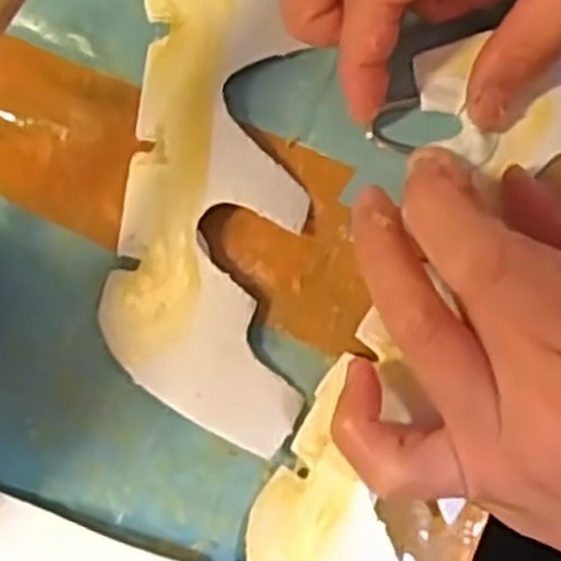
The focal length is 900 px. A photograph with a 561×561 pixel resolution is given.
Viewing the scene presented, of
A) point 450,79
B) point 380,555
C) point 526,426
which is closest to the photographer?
point 526,426

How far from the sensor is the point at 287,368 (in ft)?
0.86

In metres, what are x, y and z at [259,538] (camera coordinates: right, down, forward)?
(-0.005, 0.068, 0.249)

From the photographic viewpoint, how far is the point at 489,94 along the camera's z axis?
0.841ft

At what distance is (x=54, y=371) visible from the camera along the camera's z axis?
0.856ft

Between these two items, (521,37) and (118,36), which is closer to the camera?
(521,37)

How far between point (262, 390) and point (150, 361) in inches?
1.27

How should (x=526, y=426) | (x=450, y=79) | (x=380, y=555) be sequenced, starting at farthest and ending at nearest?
1. (x=450, y=79)
2. (x=380, y=555)
3. (x=526, y=426)

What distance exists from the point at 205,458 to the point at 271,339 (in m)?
0.04

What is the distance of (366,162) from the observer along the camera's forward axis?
10.65 inches

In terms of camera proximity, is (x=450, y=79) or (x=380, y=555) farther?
(x=450, y=79)

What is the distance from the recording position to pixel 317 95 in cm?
27.2

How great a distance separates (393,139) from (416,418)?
0.274ft

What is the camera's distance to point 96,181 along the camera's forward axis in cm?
26.8

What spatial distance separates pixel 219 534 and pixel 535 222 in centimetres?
12.3

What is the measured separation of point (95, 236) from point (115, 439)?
0.189 feet

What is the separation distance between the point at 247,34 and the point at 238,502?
135 mm

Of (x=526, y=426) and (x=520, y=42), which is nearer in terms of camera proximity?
(x=526, y=426)

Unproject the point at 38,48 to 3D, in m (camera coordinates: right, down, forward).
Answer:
(-0.074, -0.071, 0.274)

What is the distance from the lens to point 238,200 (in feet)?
0.85

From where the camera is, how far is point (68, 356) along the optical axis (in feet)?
0.85

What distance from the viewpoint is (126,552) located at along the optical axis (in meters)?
0.24

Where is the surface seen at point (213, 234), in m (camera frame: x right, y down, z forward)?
(-0.019, -0.014, 0.265)
